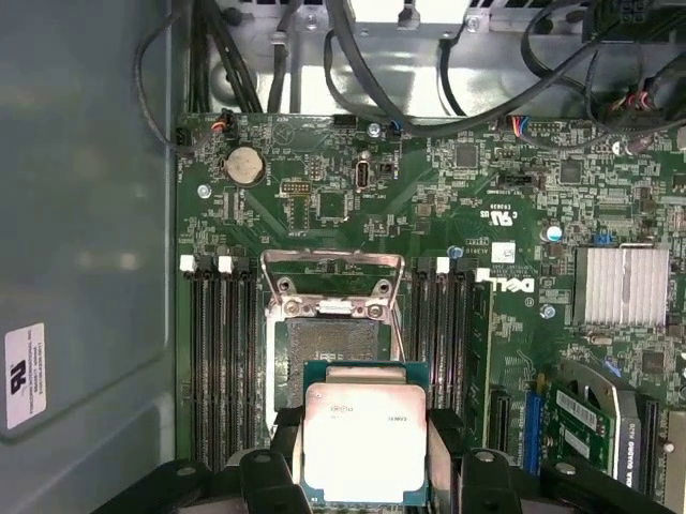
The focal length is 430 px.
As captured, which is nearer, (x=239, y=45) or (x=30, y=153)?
(x=30, y=153)

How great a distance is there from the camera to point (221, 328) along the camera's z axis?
24.6 centimetres

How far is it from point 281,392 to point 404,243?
112 mm

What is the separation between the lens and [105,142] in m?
0.18

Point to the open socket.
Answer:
(327,354)

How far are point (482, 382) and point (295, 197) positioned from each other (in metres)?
0.14

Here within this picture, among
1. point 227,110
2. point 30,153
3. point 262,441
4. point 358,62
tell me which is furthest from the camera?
point 262,441

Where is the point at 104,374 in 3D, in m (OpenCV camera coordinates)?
(-0.103, 0.048, 0.182)

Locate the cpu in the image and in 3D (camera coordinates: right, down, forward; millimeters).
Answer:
(363, 439), at (7, 61, 146)

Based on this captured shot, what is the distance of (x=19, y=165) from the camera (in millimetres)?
131

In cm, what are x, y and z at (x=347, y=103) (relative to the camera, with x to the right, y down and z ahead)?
(0.3, -9.5, 25.3)

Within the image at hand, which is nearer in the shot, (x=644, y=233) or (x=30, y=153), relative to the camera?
(x=30, y=153)

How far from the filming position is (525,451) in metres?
0.24

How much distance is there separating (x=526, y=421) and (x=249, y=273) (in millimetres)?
182

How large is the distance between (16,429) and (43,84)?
11.3 centimetres

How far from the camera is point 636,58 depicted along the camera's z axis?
0.24 meters

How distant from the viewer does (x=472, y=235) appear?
242 millimetres

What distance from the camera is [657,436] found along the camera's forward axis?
9.43 inches

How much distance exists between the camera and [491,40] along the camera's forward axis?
250mm
